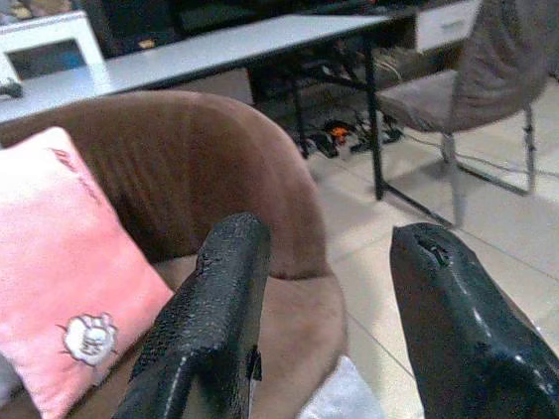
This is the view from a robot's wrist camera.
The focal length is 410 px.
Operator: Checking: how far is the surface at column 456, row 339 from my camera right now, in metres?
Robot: 0.06 m
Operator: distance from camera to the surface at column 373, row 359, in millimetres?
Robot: 1042 mm
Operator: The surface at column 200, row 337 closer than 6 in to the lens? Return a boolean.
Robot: true
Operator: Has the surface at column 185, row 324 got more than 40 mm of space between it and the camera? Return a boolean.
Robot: true
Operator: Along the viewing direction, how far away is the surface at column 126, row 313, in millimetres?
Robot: 669 mm
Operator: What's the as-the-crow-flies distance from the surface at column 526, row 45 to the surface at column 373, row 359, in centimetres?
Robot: 94 cm
